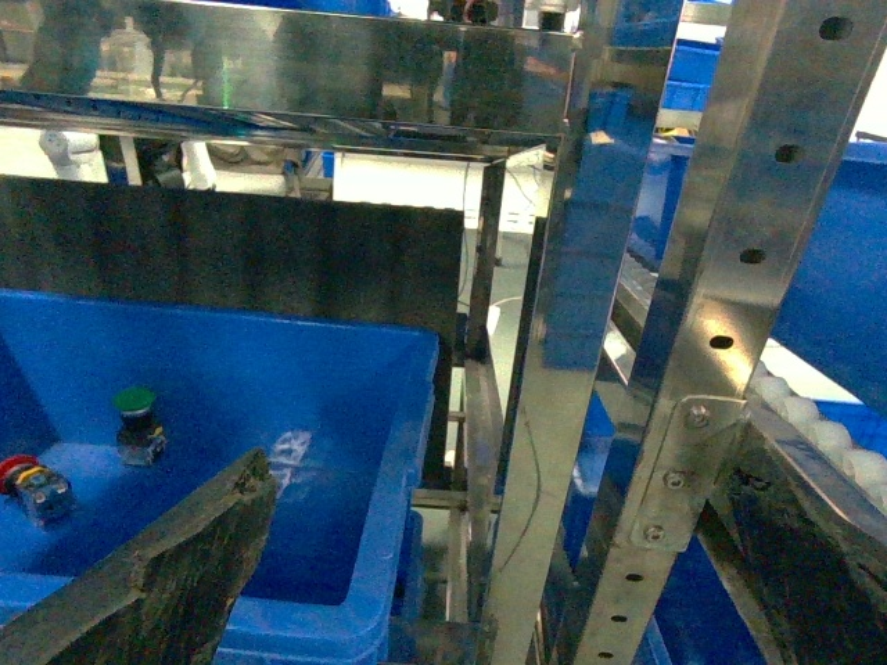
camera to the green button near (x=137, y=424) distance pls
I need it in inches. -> 21.4 inches
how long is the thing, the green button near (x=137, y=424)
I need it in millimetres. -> 80 millimetres
